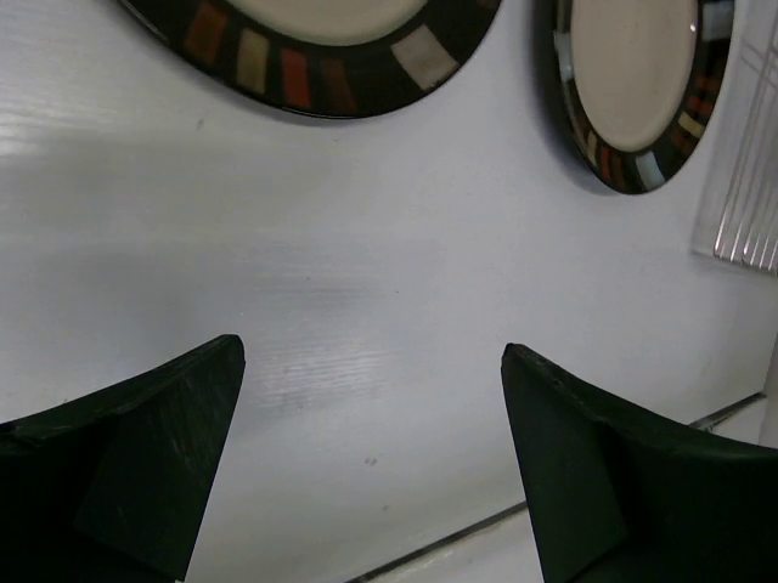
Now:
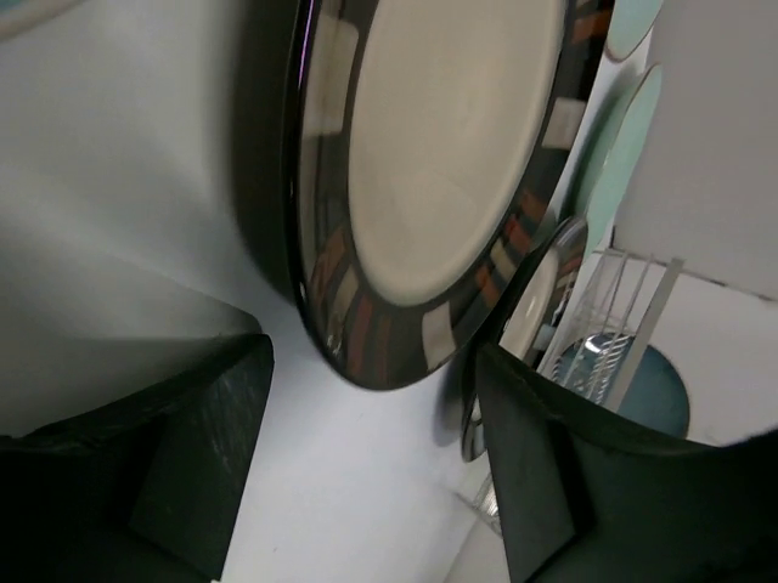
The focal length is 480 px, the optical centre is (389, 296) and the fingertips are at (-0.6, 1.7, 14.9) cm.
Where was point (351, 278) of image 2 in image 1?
[255, 39]
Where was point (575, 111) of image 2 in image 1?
out of view
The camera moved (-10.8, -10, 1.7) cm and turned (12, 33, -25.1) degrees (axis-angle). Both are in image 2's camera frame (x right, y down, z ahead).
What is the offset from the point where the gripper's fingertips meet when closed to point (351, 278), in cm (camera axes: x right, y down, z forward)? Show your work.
Match in image 1: (255, 39)
Lens distortion: small
Corrected for the turn = (255, 39) rotated by (-12, -33, 25.1) degrees = (55, -3)
Parallax in x = 55 - 351 = -296 px
Pixels from centre = 55 - 389 = -334 px
Depth = (focal length * move right - pixels from centre * move ahead) / parallax = (480 * (-10.8) - (-334) * 1.7) / (-296) = (-5184 - (-567.8)) / (-296) = -4616.2 / (-296) = 15.6 cm
Right of the camera = (x - centre x) * depth / focal length = (351 - 389) * 15.6 / 480 = -1.2 cm
Down from the camera = (y - centre y) * depth / focal length = (278 - 296) * 15.6 / 480 = -0.6 cm
Offset = (right, down, depth) - fingertips = (-1.2, -0.6, 15.6) - (-0.6, 1.7, 14.9) = (-0.6, -2.3, 0.7) cm
Between the fingers? no
